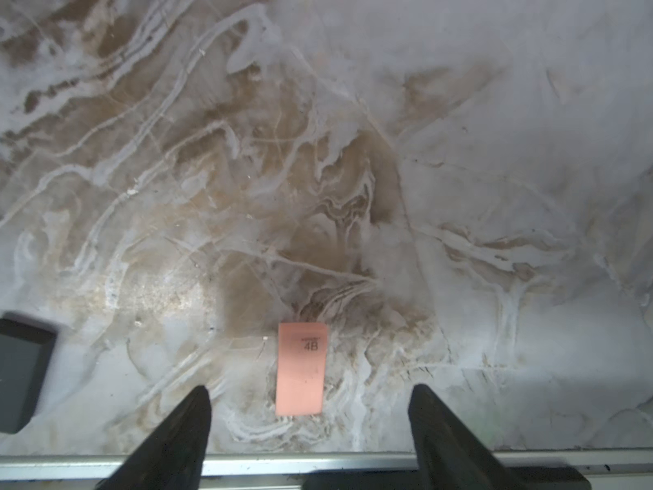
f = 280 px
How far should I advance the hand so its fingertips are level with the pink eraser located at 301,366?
About 0.04 m
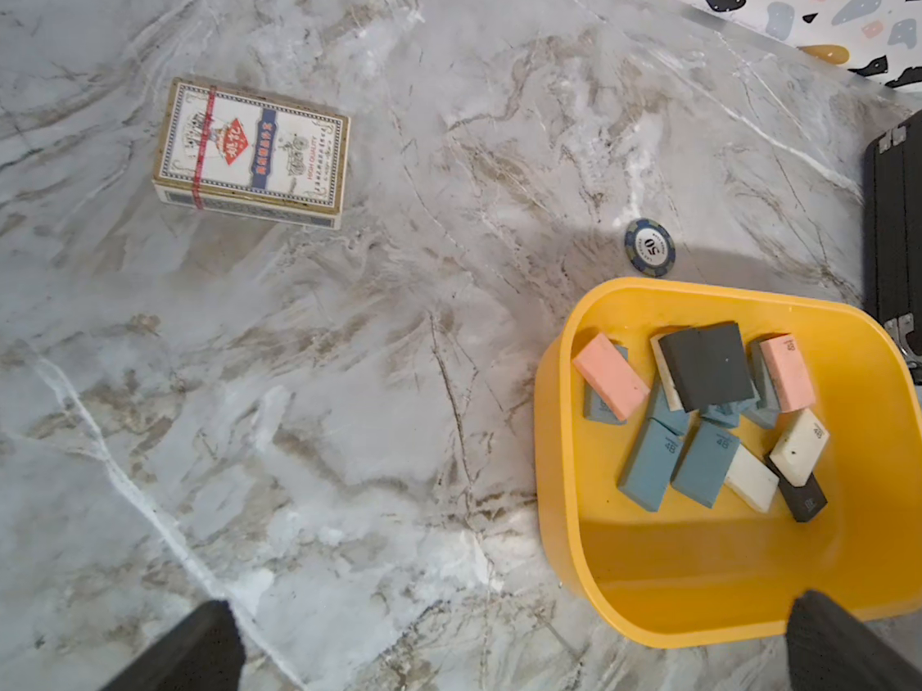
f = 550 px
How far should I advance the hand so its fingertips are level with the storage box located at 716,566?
About 0.17 m
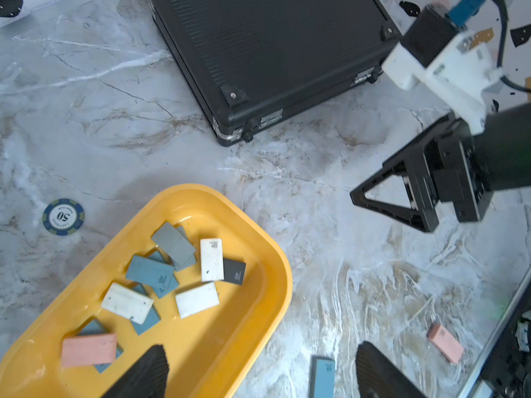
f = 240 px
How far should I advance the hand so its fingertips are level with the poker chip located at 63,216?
About 0.18 m
